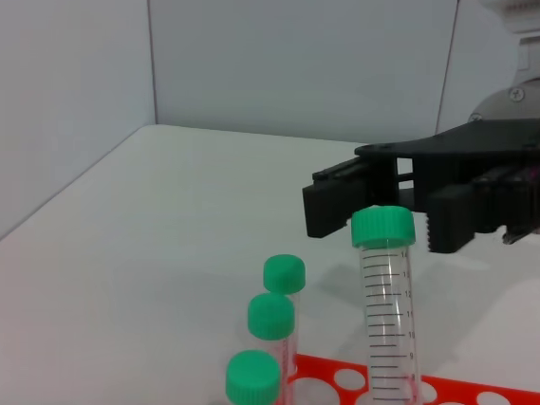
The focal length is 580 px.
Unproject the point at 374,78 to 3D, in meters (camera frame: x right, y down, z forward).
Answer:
(0.132, -0.158, 0.739)

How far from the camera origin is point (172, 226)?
1.792 feet

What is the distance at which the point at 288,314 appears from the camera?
9.77 inches

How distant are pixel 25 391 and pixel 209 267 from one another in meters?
0.174

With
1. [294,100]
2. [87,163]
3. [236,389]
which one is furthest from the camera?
[294,100]

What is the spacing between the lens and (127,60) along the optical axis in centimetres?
70.4

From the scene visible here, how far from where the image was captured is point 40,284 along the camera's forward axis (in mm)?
456

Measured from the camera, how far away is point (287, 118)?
2.562 ft

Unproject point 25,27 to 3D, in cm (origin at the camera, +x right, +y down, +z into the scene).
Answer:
(-21.3, -15.3, 50.3)

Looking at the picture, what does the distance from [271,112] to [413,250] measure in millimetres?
329

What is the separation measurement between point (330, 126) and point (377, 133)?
62 mm

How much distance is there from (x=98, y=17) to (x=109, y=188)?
0.186 metres

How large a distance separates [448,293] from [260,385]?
0.298 meters

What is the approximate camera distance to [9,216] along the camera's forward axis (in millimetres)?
521

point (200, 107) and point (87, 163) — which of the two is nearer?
point (87, 163)

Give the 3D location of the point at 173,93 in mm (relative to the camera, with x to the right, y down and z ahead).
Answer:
(-133, -150, 790)

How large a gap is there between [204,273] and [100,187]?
19.9 centimetres

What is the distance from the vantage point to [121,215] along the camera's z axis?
1.839 ft

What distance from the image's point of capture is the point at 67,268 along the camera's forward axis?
1.565 feet

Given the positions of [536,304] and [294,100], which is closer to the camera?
[536,304]

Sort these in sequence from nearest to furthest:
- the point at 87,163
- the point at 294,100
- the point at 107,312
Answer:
the point at 107,312, the point at 87,163, the point at 294,100

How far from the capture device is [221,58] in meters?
0.758
